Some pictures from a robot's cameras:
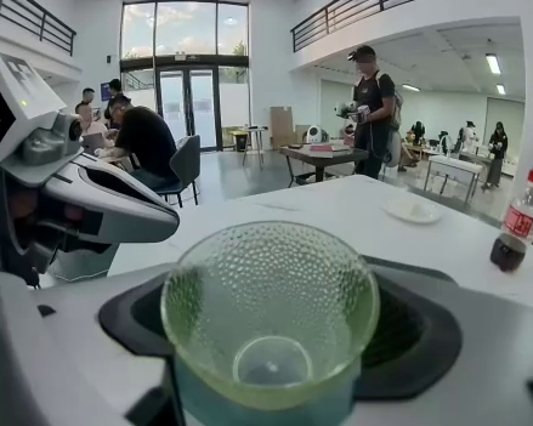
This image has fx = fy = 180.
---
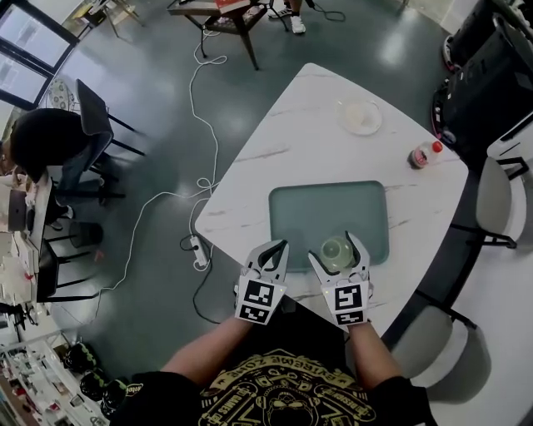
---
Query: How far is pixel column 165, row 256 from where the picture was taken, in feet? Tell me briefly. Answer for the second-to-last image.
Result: Pixel column 165, row 256 sits about 0.9 ft away.
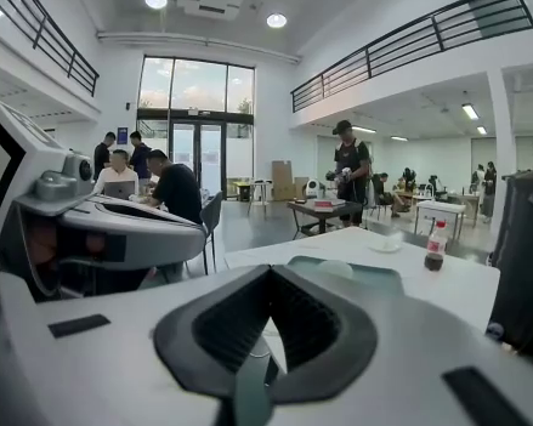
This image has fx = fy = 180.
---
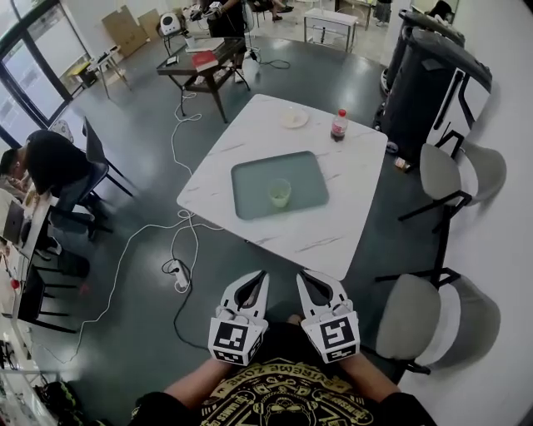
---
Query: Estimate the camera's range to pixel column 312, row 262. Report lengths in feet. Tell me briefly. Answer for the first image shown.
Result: Roughly 0.3 ft from the viewpoint.
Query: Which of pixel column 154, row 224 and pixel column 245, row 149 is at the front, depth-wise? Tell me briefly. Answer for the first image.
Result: Pixel column 154, row 224 is closer.
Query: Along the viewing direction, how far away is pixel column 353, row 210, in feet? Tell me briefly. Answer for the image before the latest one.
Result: Depth: 5.9 ft.
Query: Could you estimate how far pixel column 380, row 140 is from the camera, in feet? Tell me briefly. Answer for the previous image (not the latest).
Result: 18.8 ft, roughly.
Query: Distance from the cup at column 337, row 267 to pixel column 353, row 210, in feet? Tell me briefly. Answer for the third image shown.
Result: It's about 5.2 ft.
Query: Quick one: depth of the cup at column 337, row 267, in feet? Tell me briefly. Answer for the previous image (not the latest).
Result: Looks like 1.3 ft.
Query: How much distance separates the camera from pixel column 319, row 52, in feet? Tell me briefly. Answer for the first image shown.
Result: It's 10.4 ft away.
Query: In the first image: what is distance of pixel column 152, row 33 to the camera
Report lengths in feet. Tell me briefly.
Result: Its depth is about 9.7 ft.
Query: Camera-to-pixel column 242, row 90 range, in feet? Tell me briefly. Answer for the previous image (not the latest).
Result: It's roughly 16.7 ft from the lens.
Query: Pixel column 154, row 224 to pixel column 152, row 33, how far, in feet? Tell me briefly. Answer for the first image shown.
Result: Roughly 20.1 ft in a straight line.
